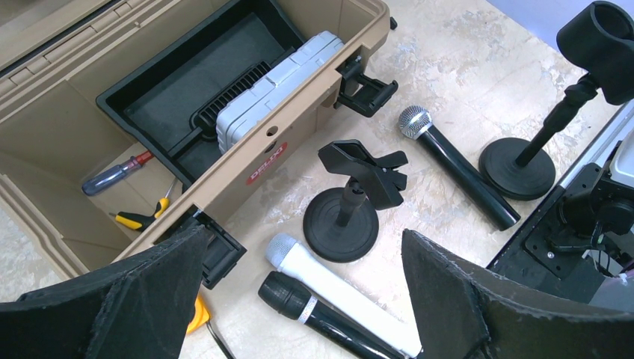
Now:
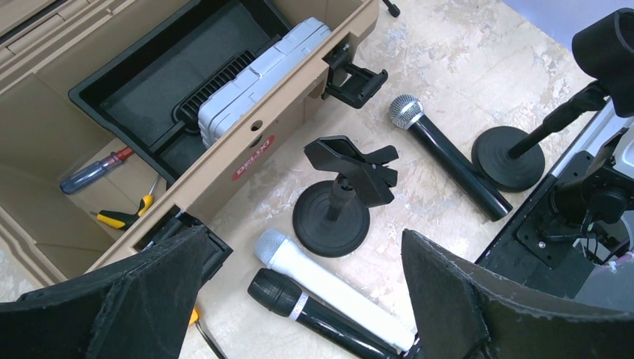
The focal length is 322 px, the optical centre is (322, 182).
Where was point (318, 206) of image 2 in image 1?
[328, 211]
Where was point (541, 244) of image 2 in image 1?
[550, 255]
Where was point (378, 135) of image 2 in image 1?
[388, 145]
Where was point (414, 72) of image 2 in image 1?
[423, 85]
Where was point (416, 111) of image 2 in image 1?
[425, 122]
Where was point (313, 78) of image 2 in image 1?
[327, 87]
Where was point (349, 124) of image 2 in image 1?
[359, 133]
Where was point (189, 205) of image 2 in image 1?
[206, 205]
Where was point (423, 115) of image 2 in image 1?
[432, 126]
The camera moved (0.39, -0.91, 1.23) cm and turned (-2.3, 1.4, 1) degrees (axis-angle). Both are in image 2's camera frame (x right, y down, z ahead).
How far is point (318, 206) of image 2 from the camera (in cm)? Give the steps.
Match in image 1: (328, 211)
Lens distortion: small
Without the rotation = (328, 211) rotated by (2.3, -1.4, -1) degrees = (321, 198)
Shift in y = 198 − 206 = -8 px, too small to triangulate
Depth by eye ≈ 45.6 cm
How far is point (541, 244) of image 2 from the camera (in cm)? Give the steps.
Match in image 1: (550, 255)
Lens distortion: small
Without the rotation = (550, 255) rotated by (2.3, -1.4, -1) degrees = (538, 237)
Shift in y = 237 − 244 = -7 px, too small to triangulate
Depth by eye ≈ 45.4 cm
